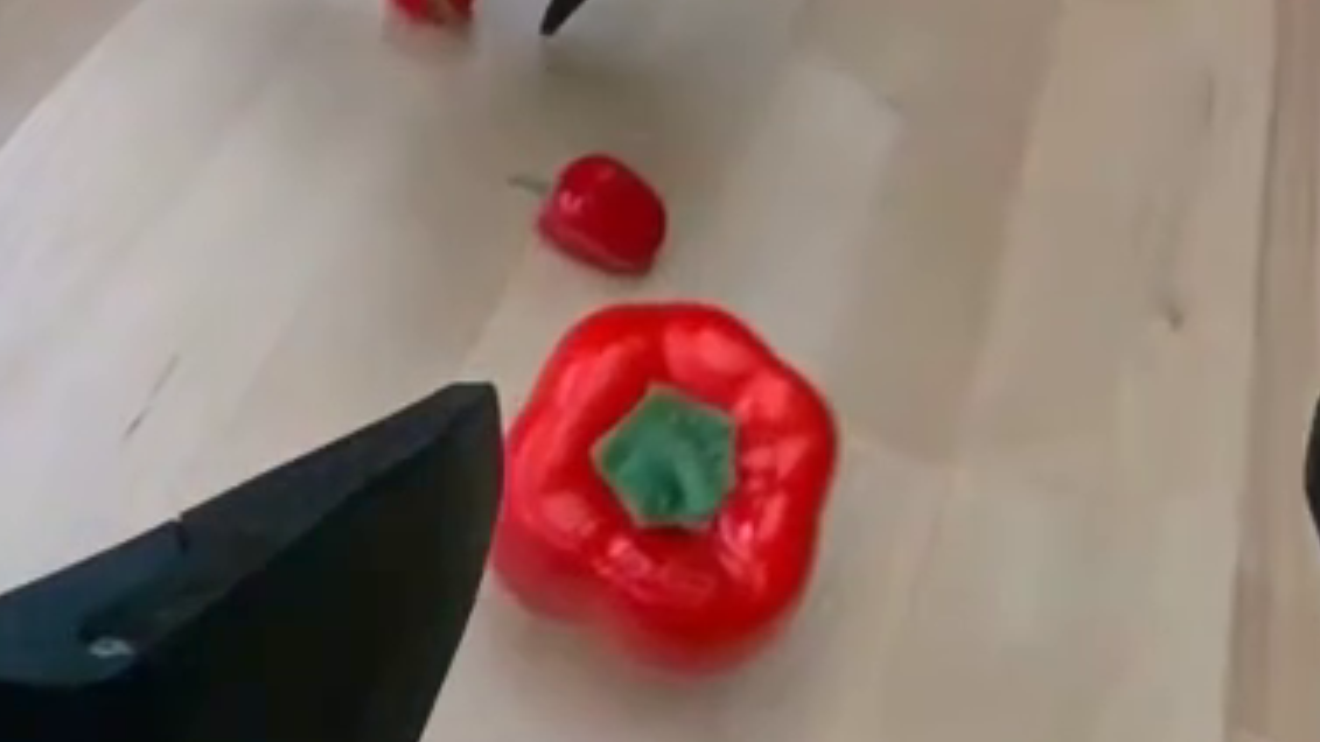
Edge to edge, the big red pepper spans 6.6 centimeters.
